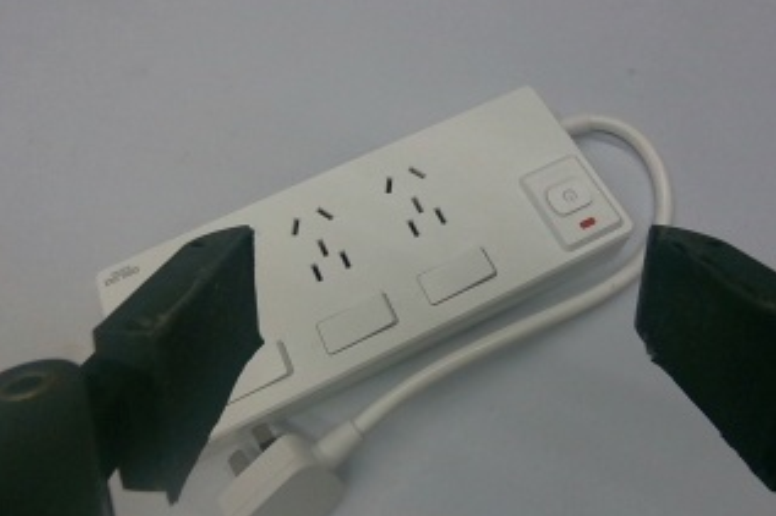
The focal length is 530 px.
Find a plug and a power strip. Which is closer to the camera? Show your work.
Plug: pixel (285, 487), depth ≈ 17.8 cm
Power strip: pixel (412, 240), depth ≈ 22.1 cm
Comparison: 17.8 < 22.1
Closer to the camera: plug
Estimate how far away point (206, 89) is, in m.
0.29
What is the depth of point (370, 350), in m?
0.20
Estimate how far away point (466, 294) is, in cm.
21.1
